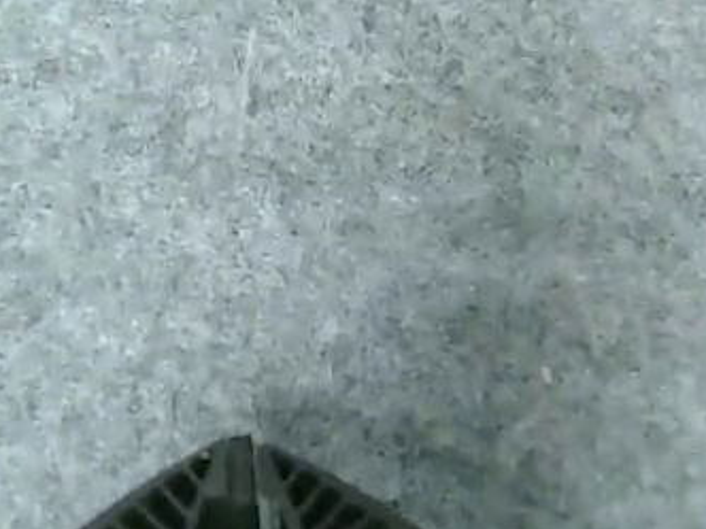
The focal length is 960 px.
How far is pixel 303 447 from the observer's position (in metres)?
0.155

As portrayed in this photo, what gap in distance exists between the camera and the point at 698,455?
0.547 ft

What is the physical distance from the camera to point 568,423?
164 mm

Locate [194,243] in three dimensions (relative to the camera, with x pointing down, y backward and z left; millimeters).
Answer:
(-4, -162, 27)

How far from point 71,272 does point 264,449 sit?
5.1 centimetres

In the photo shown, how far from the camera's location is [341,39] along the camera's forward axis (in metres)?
0.179

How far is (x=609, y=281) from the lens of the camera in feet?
0.569

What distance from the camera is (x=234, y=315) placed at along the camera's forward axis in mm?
160

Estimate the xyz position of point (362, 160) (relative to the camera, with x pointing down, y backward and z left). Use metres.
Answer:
(-0.019, -0.173, -0.002)

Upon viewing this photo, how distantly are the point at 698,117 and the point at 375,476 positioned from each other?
92 millimetres

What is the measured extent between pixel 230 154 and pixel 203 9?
0.095 feet

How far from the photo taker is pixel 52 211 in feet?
0.523

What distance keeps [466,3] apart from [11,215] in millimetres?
93

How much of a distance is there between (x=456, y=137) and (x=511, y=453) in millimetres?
57

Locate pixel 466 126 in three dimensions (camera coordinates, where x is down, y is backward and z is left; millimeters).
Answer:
(-25, -178, -21)

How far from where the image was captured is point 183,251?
6.36 inches

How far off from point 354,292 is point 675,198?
2.47 inches

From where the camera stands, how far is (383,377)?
16.1 cm
